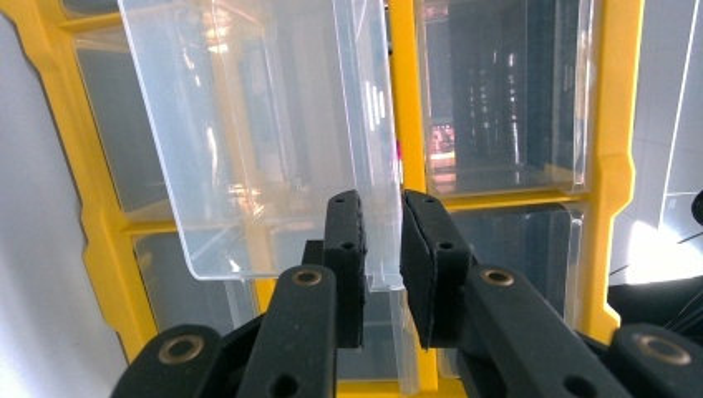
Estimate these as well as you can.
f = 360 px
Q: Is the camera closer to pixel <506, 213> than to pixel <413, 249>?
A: No
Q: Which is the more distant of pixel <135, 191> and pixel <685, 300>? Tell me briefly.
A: Checking pixel <135, 191> against pixel <685, 300>, the farther from the camera turns out to be pixel <685, 300>.
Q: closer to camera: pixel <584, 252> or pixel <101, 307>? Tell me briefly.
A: The nearer to the camera, of pixel <584, 252> and pixel <101, 307>, is pixel <584, 252>.
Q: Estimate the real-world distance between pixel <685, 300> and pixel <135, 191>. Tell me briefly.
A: Pixel <135, 191> lies at a distance from pixel <685, 300> of about 152.3 cm.
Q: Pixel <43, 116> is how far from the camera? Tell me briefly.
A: The range from the camera to pixel <43, 116> is 20.5 cm.
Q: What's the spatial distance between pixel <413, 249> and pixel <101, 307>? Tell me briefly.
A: Measured point to point, pixel <413, 249> and pixel <101, 307> are 22.8 cm apart.
